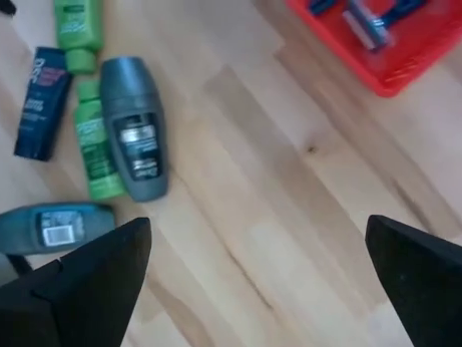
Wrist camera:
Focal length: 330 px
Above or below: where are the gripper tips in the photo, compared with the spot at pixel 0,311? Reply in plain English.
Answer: In the photo, the gripper tips are above the spot at pixel 0,311.
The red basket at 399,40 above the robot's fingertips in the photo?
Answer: Yes.
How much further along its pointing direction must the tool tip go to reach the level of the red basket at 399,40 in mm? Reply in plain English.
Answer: Projected onto the approach axis, the distance from the fingertips to the red basket at 399,40 comes to 142mm.
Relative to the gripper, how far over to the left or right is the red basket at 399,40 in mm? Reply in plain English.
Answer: The side offset from the fingertips to the red basket at 399,40 works out to 98mm to the right.
